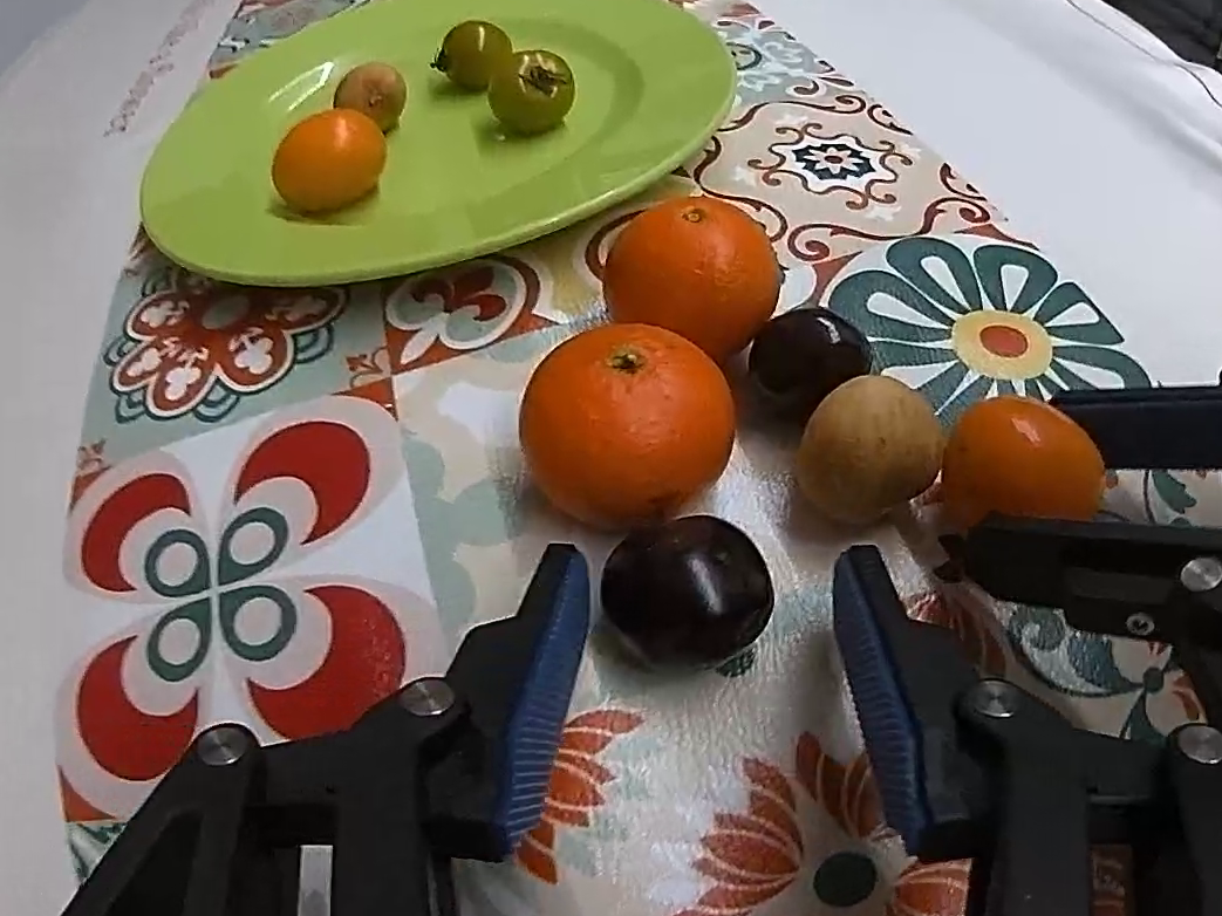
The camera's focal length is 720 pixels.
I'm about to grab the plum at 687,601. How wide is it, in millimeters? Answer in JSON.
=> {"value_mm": 29}
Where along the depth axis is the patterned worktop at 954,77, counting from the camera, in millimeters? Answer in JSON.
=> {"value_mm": 293}
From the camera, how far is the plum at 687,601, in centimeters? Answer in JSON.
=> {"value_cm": 11.0}
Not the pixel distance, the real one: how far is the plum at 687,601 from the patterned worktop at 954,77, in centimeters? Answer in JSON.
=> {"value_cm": 27.5}
